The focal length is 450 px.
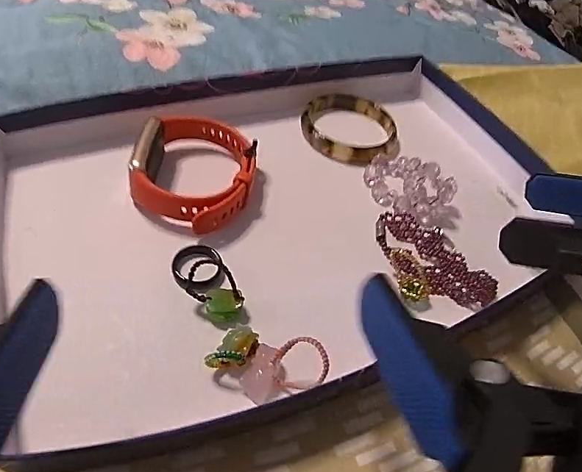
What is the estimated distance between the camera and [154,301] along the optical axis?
0.610 ft

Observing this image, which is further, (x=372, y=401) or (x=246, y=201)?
(x=246, y=201)

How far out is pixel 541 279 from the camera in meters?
0.192

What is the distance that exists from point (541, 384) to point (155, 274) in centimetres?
18.8

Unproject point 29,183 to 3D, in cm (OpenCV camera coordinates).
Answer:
(-14.2, -2.5, 21.7)

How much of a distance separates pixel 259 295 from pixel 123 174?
4.03 inches

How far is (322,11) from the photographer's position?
0.649m

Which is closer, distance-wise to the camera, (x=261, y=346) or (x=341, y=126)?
(x=261, y=346)

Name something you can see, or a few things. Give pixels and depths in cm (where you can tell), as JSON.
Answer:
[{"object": "shallow white-lined tray", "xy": [87, 334], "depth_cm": 17.0}, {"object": "mottled bangle", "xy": [346, 128]}, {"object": "orange smartwatch", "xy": [193, 171], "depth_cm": 24.1}, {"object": "pale charm", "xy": [277, 370], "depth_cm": 16.9}, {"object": "green bead charm", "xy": [224, 310], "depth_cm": 18.1}]

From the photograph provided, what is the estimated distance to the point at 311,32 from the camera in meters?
0.556

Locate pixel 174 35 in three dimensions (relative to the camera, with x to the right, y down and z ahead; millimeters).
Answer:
(-132, -234, 482)

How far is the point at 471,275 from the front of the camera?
220mm

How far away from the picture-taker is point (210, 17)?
1.763 ft

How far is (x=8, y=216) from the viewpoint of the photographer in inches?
7.86

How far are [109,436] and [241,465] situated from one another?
4.9 centimetres

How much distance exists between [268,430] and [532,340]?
133 millimetres

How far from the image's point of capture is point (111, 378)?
0.526 feet

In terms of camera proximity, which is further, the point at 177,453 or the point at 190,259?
the point at 190,259
